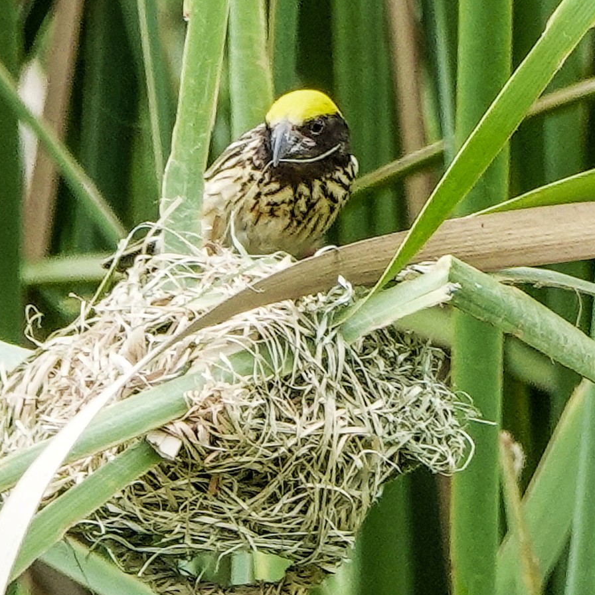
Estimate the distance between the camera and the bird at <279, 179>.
471 mm
